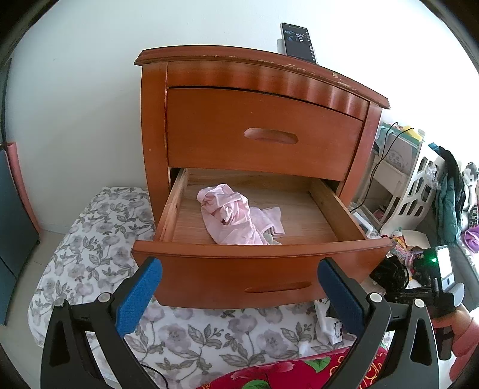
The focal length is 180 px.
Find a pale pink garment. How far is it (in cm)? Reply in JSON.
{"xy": [230, 220], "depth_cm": 30.4}
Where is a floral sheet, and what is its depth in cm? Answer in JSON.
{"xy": [193, 346], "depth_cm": 29.3}
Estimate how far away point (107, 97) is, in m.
0.486
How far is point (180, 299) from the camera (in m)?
0.238
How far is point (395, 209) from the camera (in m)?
0.568
